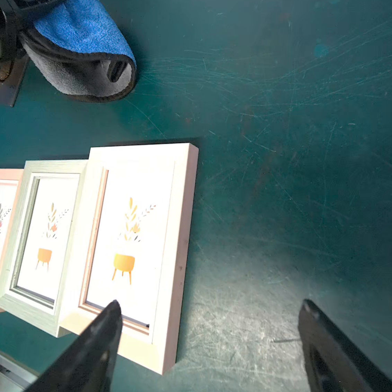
Projected onto the approach axis, the distance from the fingertips to the cloth at <85, 29> comes to two hundred forty-four millimetres.
Depth aside, aligning with the cloth at <85, 29> needs a move of one hundred thirty-five millimetres to the left and one hundred twenty-two millimetres up.
